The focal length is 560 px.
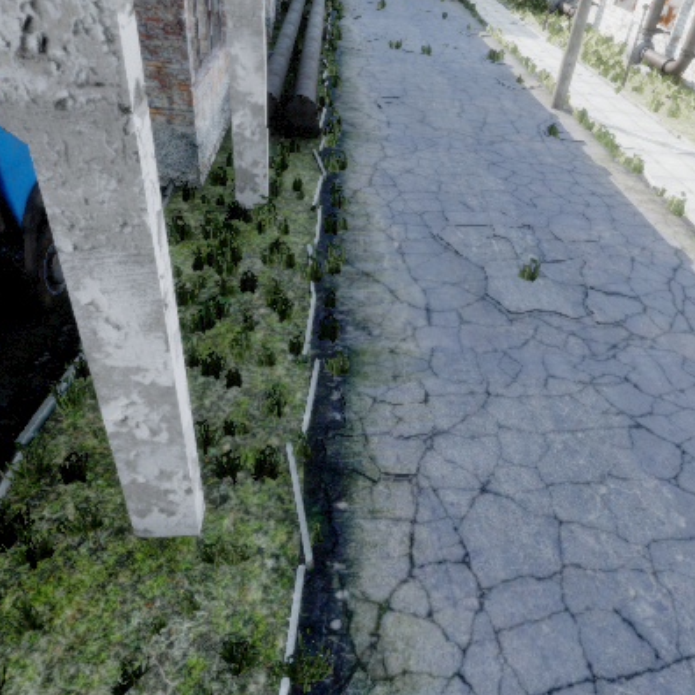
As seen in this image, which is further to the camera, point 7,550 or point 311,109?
point 311,109

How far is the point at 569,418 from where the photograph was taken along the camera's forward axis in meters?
7.53

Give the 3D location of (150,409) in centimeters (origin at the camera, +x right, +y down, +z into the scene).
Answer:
(-157, 47, 496)

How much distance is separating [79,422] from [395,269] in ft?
17.7

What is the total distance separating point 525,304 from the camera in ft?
30.6

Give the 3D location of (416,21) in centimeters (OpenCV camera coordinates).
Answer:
(373, -1751, 2826)

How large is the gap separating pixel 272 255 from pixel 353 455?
4.27 metres

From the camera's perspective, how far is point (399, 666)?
17.3 feet

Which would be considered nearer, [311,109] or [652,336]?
[652,336]

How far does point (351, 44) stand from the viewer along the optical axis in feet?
74.8

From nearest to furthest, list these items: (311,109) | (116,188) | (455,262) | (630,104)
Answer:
1. (116,188)
2. (455,262)
3. (311,109)
4. (630,104)

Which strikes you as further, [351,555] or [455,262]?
[455,262]

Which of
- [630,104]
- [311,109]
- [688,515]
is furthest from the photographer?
[630,104]

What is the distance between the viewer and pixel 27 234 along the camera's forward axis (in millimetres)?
7311

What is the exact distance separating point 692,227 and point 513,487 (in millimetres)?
9513

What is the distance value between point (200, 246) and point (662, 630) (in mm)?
8712

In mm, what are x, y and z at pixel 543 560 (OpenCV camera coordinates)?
(2119, 2249, 6014)

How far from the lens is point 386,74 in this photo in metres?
19.8

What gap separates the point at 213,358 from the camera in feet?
25.4

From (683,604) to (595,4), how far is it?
3800 cm

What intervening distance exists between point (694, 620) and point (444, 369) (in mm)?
4138

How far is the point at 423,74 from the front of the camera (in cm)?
2033

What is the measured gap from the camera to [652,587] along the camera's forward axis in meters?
5.81
